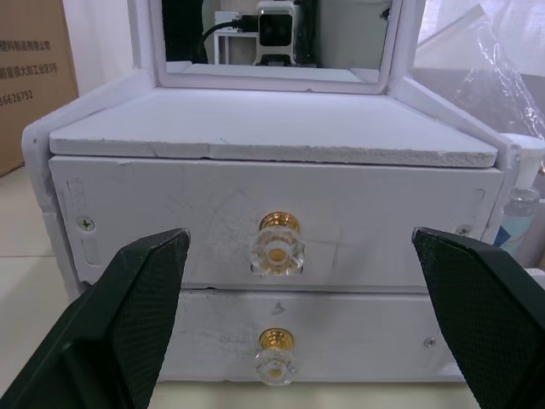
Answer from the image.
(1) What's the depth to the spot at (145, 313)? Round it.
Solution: around 7 cm
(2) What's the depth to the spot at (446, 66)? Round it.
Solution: around 25 cm
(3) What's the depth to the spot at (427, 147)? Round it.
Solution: around 11 cm
